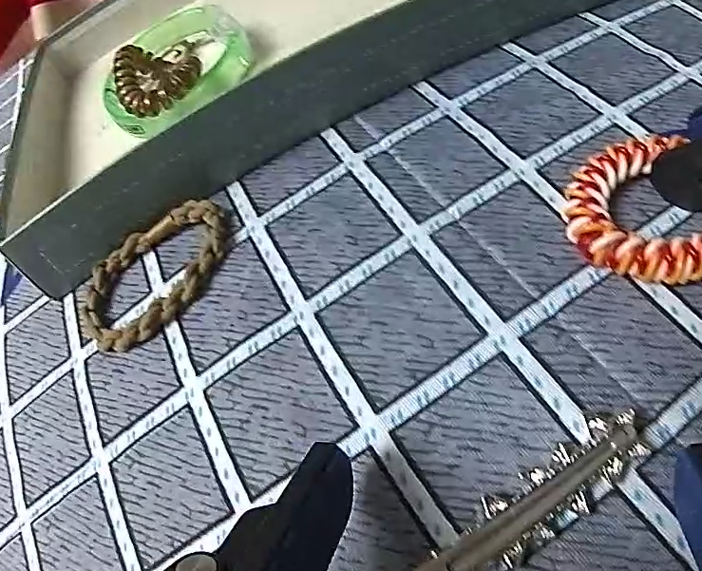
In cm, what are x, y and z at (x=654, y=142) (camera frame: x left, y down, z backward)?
(-8.9, -4.4, -15.6)

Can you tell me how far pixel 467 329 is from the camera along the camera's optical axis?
0.480 ft

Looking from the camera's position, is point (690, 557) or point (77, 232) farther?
point (77, 232)

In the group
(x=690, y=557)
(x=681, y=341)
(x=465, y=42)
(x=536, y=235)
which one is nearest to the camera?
(x=690, y=557)

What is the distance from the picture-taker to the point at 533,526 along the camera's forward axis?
113 mm

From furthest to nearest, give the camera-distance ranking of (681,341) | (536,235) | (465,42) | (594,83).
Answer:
(465,42) → (594,83) → (536,235) → (681,341)

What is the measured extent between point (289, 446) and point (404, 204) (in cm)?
8.0

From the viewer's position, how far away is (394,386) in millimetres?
145

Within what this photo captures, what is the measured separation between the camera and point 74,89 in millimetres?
324

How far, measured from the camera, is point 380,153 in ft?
0.641

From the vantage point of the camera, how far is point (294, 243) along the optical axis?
0.184m

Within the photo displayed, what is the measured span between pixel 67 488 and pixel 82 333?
0.057 meters

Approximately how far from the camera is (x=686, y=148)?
13.3 cm

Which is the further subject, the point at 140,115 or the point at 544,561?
the point at 140,115

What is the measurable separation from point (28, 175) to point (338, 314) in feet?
0.568

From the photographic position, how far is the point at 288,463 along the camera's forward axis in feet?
0.466

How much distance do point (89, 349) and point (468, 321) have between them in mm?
132

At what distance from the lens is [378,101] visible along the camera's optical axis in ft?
0.698

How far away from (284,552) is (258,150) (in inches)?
6.01

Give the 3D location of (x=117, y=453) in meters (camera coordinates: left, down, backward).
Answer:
(0.073, 0.048, -0.162)

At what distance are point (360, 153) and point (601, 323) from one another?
0.103m

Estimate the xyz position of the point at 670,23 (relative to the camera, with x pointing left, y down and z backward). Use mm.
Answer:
(-123, -110, -195)

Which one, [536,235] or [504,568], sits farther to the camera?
[536,235]
